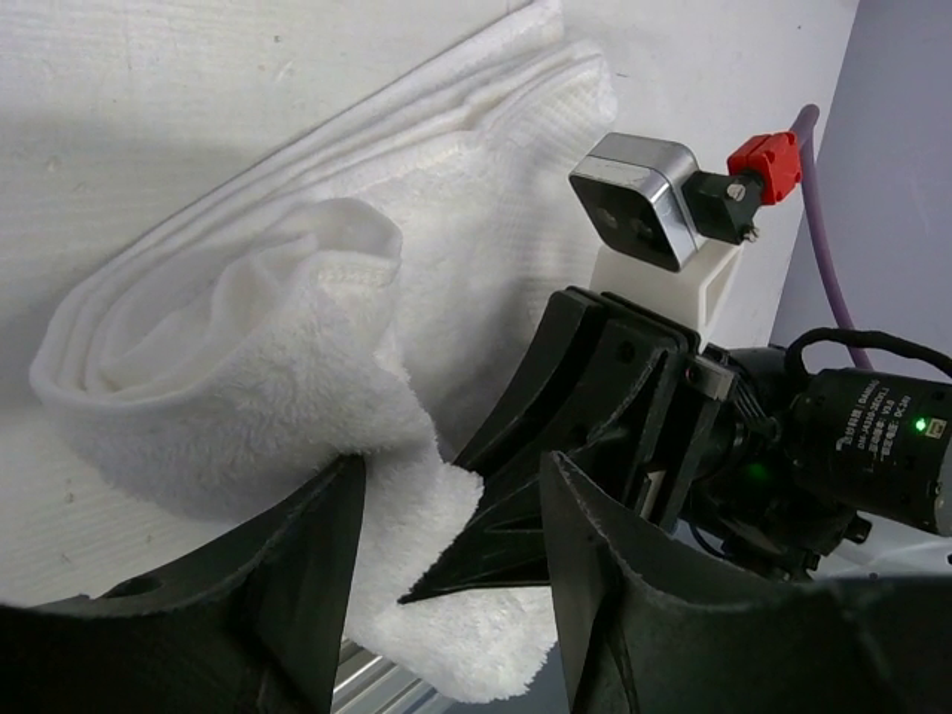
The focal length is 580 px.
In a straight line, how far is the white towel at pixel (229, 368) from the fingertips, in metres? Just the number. 0.057
